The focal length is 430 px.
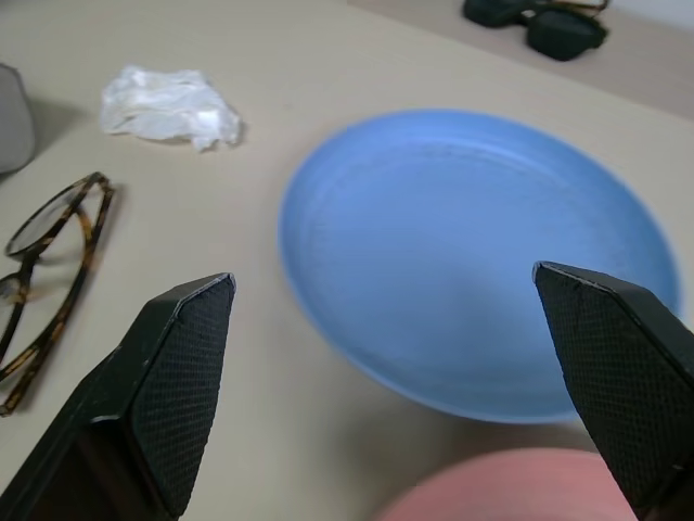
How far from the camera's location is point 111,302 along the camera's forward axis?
0.667ft

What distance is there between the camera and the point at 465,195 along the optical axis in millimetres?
254

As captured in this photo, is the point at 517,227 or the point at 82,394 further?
the point at 517,227

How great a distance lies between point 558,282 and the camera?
0.091 meters

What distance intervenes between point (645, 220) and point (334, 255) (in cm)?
16.4

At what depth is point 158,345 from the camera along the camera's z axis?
0.065 meters

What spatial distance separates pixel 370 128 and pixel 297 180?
0.216 feet

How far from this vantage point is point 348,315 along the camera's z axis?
193 millimetres

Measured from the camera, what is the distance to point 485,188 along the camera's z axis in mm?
258

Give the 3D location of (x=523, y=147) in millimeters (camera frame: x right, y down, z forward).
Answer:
(115, -72, 271)

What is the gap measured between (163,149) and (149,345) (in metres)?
0.246

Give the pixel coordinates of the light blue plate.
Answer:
[477,262]

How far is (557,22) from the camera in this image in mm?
397

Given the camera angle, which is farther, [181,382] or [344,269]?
[344,269]

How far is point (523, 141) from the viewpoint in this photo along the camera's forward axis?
0.888ft

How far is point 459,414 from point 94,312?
0.168 metres

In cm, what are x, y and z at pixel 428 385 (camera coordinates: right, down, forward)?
(3.4, 5.0, 16.8)
